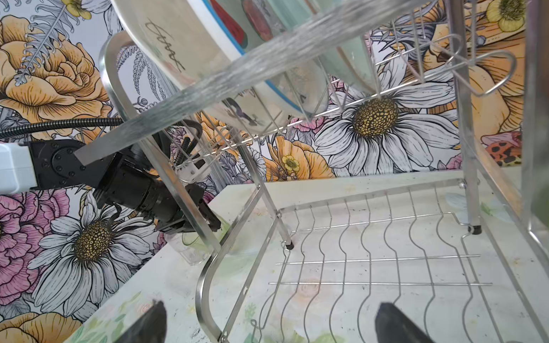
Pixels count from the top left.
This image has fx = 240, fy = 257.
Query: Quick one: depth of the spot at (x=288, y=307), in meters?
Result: I'd say 0.377 meters.
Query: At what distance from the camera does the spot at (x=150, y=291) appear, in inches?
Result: The spot at (x=150, y=291) sits about 22.4 inches away.
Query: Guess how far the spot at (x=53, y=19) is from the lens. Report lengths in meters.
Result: Approximately 0.639 meters.
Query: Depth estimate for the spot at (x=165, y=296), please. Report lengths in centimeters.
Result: Roughly 53.0 centimeters from the viewpoint.
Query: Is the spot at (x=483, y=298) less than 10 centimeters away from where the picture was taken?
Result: No.
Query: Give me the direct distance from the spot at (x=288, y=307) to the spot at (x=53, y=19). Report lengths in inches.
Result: My estimate is 34.6 inches.
